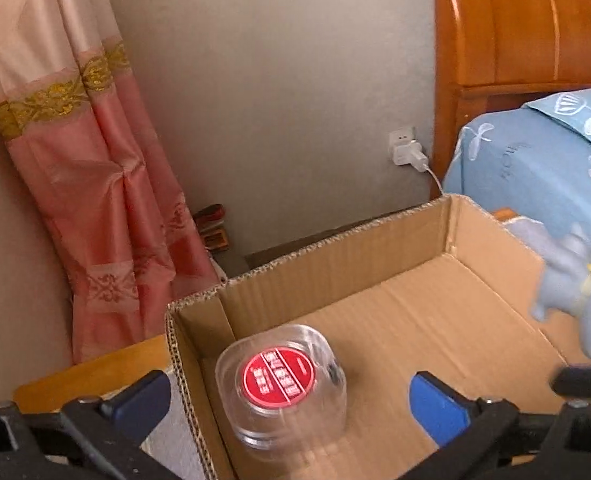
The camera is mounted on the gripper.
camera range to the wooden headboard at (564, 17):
31.3 inches
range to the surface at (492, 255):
11.6 inches
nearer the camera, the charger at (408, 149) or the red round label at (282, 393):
the red round label
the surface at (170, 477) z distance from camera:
2.4 inches
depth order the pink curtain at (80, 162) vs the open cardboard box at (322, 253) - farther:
the pink curtain
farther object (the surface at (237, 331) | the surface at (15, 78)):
the surface at (15, 78)
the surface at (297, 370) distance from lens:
9.0 inches
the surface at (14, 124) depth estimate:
17.3 inches
